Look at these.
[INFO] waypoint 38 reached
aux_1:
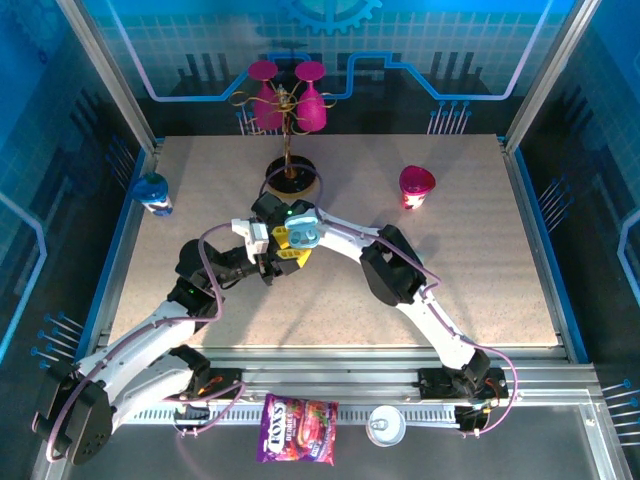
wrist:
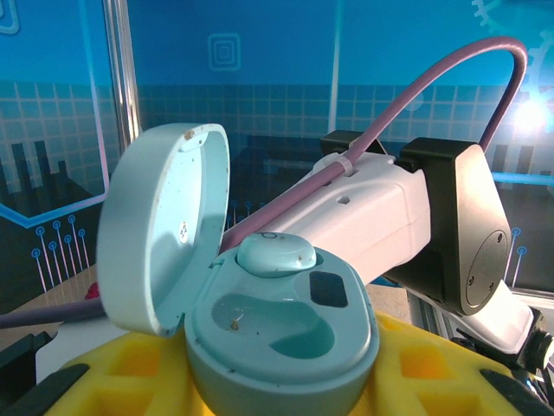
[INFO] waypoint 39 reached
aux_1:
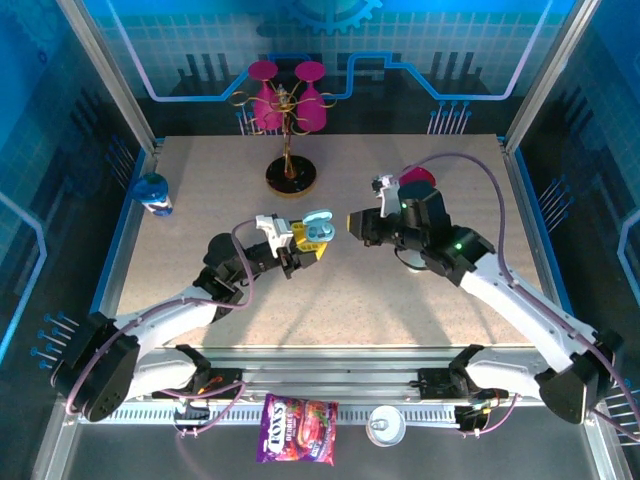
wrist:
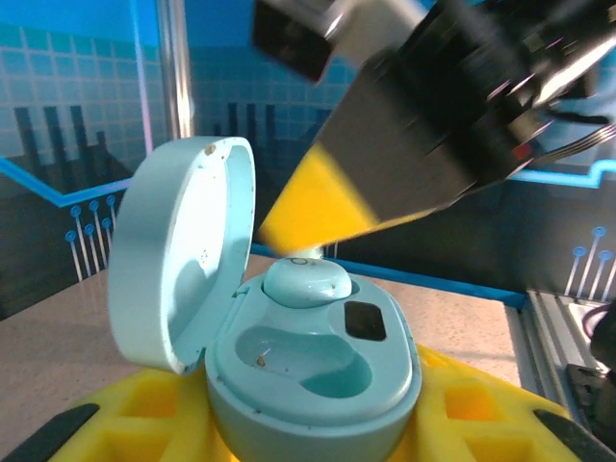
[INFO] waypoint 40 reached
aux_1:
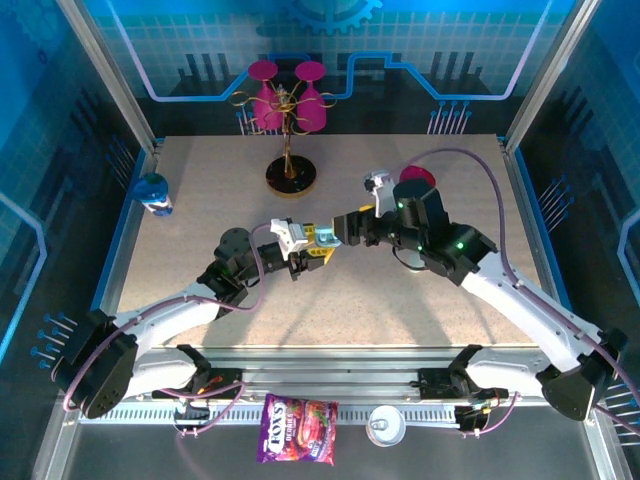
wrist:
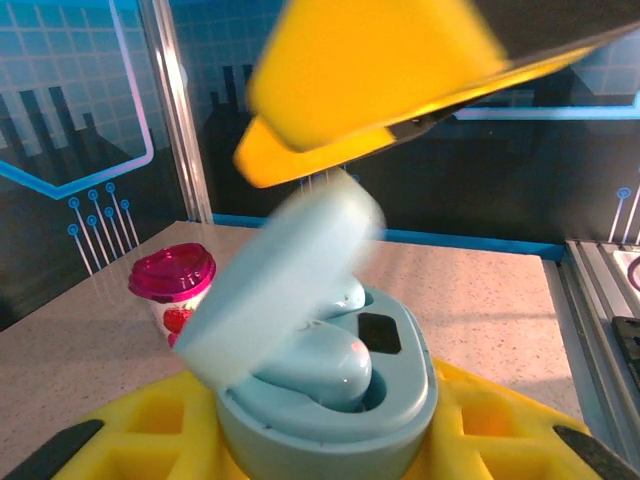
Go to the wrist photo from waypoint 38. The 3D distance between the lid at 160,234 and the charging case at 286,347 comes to 4 centimetres.
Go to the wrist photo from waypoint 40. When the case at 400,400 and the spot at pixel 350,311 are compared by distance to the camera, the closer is the case at 400,400.
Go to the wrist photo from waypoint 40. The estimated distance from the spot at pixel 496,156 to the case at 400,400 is 65 centimetres.
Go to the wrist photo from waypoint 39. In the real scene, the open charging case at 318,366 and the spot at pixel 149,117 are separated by 80 centimetres, point to point.
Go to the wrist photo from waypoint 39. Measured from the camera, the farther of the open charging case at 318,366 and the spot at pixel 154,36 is the spot at pixel 154,36.
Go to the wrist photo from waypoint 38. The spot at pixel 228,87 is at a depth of 76 centimetres.
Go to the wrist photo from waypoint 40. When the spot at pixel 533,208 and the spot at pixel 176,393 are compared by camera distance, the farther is the spot at pixel 533,208.
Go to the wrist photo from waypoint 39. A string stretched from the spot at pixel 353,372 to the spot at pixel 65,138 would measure 69 centimetres.
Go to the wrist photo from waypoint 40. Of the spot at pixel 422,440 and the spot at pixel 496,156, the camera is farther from the spot at pixel 496,156.
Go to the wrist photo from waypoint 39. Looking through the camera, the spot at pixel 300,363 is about 7 centimetres away.
